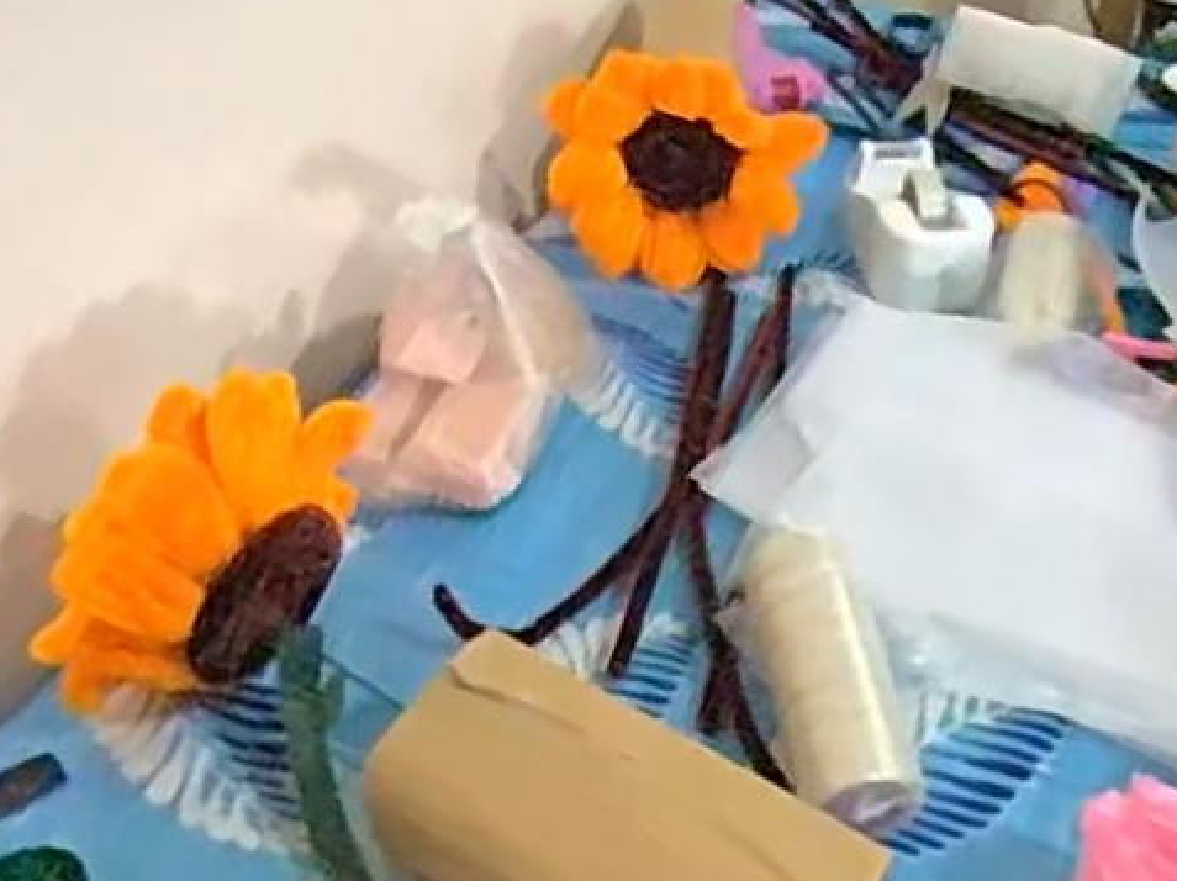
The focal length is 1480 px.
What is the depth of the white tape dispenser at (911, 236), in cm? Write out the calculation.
Edges: (920, 137), (920, 312)
Physical size ≈ 8.3 cm
Size in pixels = 312 − 137 = 175 px
Depth = focal length × physical size / size in pixels = 1480 × 8.3 / 175 = 70.2 cm
